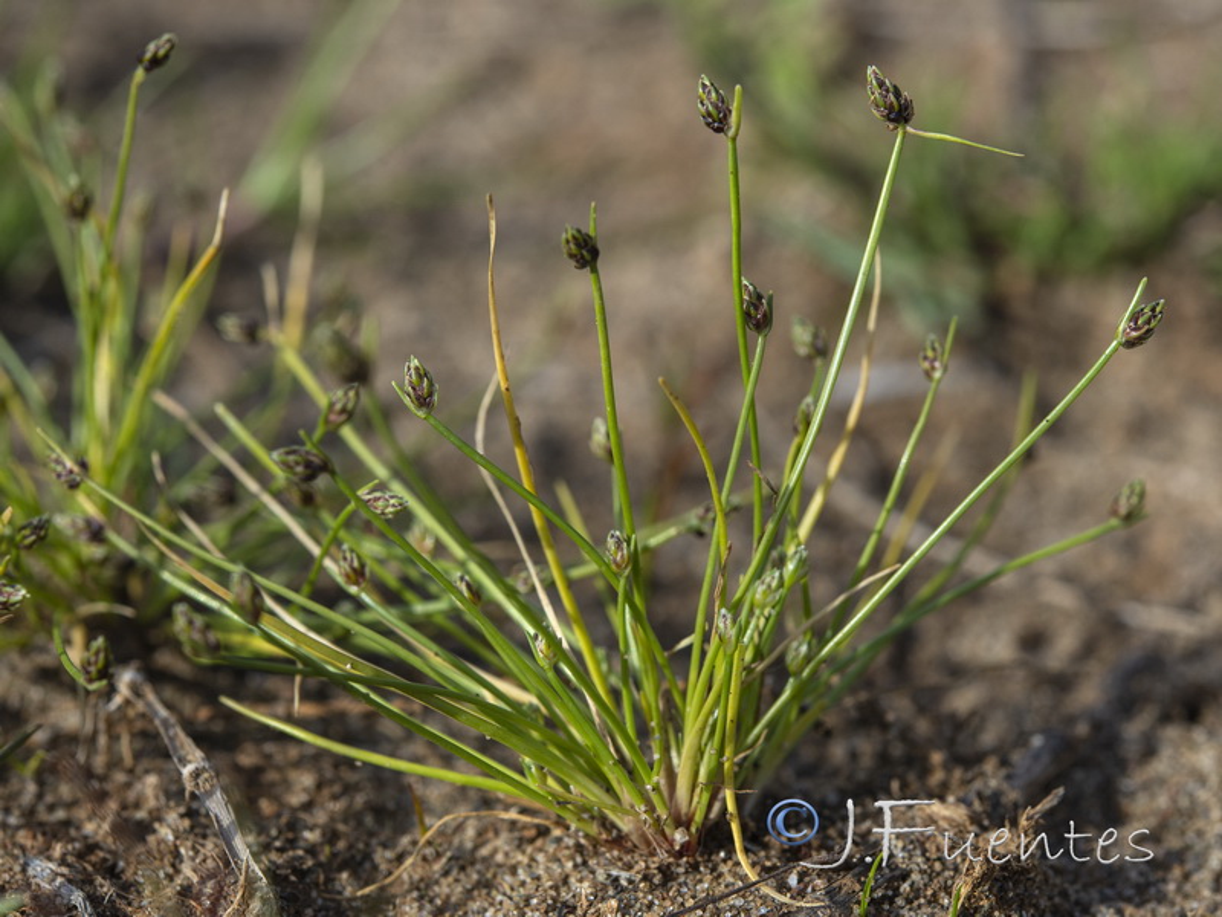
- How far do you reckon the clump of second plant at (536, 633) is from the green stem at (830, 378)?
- 2.5 cm
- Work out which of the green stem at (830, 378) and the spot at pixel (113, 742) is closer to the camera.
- the green stem at (830, 378)
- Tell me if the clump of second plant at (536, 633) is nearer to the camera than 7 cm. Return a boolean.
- false
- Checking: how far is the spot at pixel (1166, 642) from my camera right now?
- 16.6 cm
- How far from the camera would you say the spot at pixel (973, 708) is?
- 15.8 cm
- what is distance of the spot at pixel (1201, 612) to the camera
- 17.0 cm
